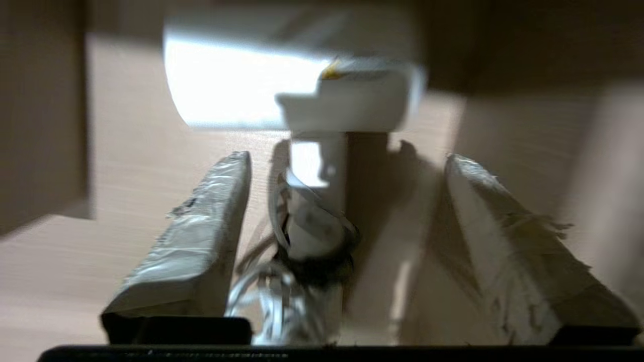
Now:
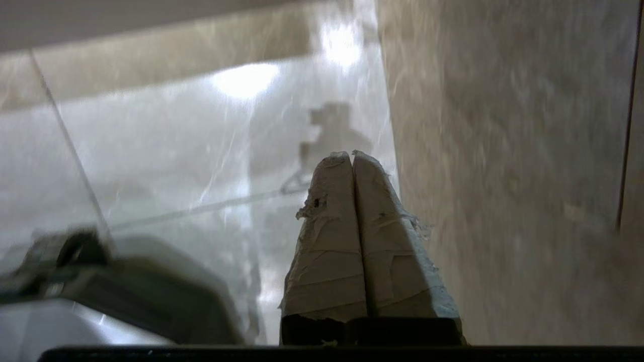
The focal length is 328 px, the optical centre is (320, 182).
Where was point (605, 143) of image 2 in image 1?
out of view
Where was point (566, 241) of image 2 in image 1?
out of view
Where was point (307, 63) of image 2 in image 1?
hidden
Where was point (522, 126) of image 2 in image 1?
out of view
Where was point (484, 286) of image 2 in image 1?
out of view
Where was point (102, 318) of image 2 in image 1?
out of view
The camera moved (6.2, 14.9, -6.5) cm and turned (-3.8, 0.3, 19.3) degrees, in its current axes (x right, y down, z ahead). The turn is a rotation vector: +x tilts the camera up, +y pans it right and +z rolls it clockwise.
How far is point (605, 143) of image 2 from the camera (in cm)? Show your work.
Same point in image 1: out of view, so can't triangulate
Estimated depth ≈ 20.5 cm
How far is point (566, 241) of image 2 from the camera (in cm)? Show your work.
Same point in image 1: out of view, so can't triangulate
Estimated depth ≈ 25.7 cm
